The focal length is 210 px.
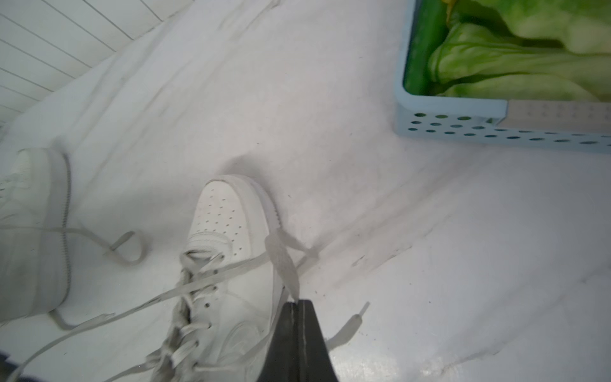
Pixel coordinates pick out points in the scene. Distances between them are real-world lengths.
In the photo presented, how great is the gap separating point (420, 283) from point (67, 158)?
63.0 centimetres

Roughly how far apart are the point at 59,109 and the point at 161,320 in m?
0.49

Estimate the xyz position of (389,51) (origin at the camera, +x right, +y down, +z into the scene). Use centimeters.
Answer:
(10.5, -14.7, 23.9)

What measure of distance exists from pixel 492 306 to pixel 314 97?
25.8 cm

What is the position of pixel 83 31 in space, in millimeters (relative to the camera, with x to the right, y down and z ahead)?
(-398, -279, 398)

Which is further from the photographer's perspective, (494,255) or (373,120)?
(373,120)

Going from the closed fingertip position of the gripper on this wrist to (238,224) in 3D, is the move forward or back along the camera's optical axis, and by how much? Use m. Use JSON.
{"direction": "forward", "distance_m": 0.122}

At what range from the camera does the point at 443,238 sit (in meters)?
0.20

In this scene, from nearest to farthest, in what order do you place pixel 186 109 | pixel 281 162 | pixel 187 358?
pixel 187 358
pixel 281 162
pixel 186 109

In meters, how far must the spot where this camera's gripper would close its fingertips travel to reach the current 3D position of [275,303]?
0.12

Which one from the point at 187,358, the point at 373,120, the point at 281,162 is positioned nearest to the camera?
the point at 187,358

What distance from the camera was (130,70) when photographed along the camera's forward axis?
0.39 metres

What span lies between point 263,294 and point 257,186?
0.358ft

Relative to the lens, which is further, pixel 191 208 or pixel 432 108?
pixel 191 208

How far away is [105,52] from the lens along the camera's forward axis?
43.8 cm

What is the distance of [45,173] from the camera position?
15.03 inches

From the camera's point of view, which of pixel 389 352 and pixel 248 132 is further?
pixel 248 132

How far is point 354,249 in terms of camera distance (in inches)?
8.79

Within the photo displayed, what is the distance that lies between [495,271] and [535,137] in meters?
0.10

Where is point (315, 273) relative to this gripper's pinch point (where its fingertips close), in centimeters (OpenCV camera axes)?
(2.0, 3.3, 13.8)

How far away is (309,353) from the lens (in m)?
0.07

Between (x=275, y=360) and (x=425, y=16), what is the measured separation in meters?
0.25

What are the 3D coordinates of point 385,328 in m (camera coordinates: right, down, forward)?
(0.086, 0.122, 0.204)

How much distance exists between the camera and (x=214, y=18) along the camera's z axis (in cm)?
33.8

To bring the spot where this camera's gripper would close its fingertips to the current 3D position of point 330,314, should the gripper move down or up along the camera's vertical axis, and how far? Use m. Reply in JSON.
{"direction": "down", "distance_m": 0.069}

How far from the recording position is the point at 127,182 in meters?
0.35

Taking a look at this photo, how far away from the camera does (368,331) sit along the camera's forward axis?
0.21 metres
